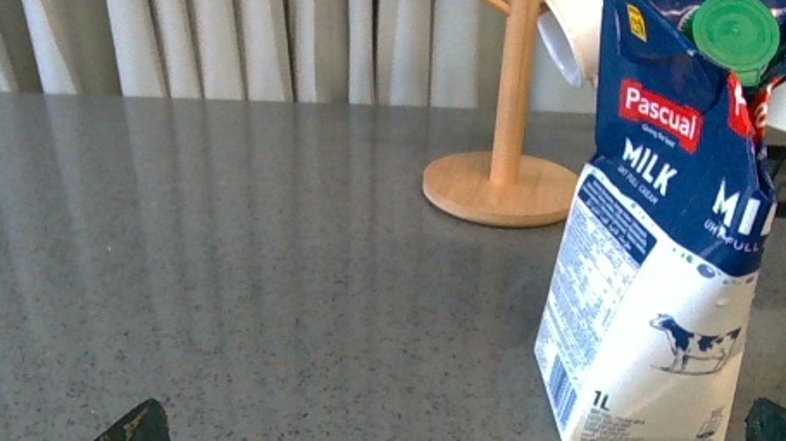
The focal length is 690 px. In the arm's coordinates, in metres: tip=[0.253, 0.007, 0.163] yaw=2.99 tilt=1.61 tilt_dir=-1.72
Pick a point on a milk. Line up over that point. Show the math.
Milk: at (678, 204)
Going straight down, the gripper lands: below the image
Gap right in the image ≈ 0.097 m
Gap up in the image ≈ 0.146 m
Image right, in the arm's axes = (cos(yaw), sin(yaw)) = (cos(2.99), sin(2.99)) = (-0.989, 0.151)
Image up, in the arm's axes = (-sin(yaw), cos(yaw)) = (-0.151, -0.989)
Move = gap right · image right + gap up · image up = 0.097 · (-0.989, 0.151) + 0.146 · (-0.151, -0.989) = (-0.118, -0.130) m
Goal = tip + move = (0.253, 0.007) + (-0.118, -0.130) = (0.135, -0.123) m
Distance to move = √((-0.118)² + (-0.130)²) = 0.176 m
Lined up before the move (within 0.02 m)? 0.176 ≥ 0.02, so no
